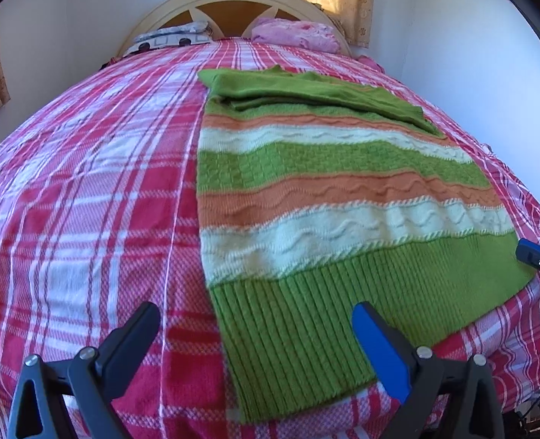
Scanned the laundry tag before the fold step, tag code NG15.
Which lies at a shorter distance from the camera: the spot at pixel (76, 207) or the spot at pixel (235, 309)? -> the spot at pixel (235, 309)
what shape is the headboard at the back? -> It's arched, curving up to a rounded top.
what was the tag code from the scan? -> NG15
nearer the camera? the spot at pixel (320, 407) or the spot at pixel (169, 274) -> the spot at pixel (320, 407)
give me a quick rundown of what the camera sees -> A bed with a plaid cover fills most of the view, with a striped piece of fabric laid out on top and pillows at the far end. Black gripper parts with some blue on them come in at the bottom, and there's a bit of blue and black at the right edge too. Plain pale walls are behind the bed.
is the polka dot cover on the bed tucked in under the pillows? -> The bed cover isn't polka dot, it's plaid, and the pillows are sitting on top of it.
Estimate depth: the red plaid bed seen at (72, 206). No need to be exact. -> roughly 15cm
